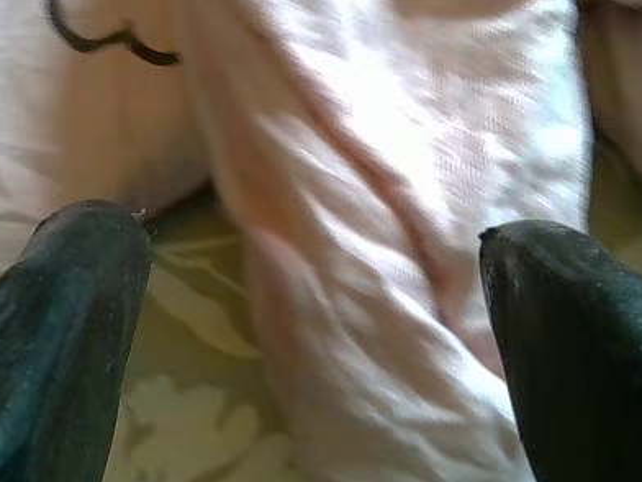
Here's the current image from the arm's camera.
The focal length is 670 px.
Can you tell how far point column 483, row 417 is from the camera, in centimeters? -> 13.9 centimeters
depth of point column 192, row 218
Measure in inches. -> 7.5 inches
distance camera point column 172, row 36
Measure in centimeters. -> 17.7 centimeters
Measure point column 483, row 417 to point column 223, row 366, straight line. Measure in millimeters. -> 82 millimeters
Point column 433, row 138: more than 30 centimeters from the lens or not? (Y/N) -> N
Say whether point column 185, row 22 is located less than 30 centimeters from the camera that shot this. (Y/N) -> Y
